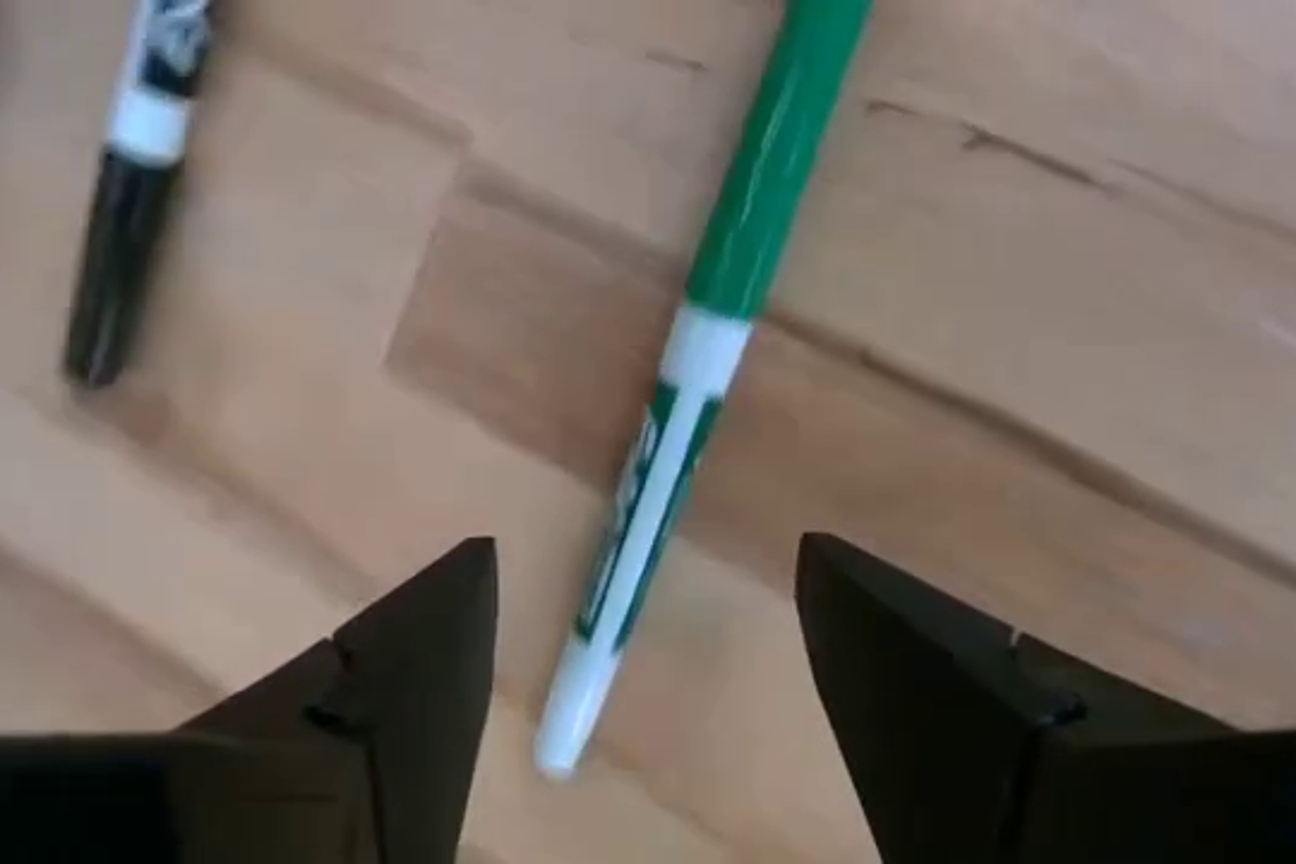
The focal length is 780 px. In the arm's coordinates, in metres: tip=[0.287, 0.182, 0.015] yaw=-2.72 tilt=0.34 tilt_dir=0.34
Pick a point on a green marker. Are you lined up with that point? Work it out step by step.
Green marker: pixel (702, 361)
Where the gripper would land: (685, 515)
Gap right in the image ≈ 0.002 m
Gap up in the image ≈ 0.026 m
Image right, in the arm's axes = (cos(yaw), sin(yaw)) = (cos(-2.72), sin(-2.72)) = (-0.912, -0.409)
Image up, in the arm's axes = (-sin(yaw), cos(yaw)) = (0.409, -0.912)
Move = gap right × image right + gap up × image up = 0.002 × (-0.912, -0.409) + 0.026 × (0.409, -0.912) = (0.009, -0.025) m
Target = tip + move = (0.287, 0.182) + (0.009, -0.025) = (0.296, 0.157) m
Length of the move = √(0.009² + (-0.025)²) = 0.027 m
Lined up (within 0.02 m)? 0.027 ≥ 0.02, so no
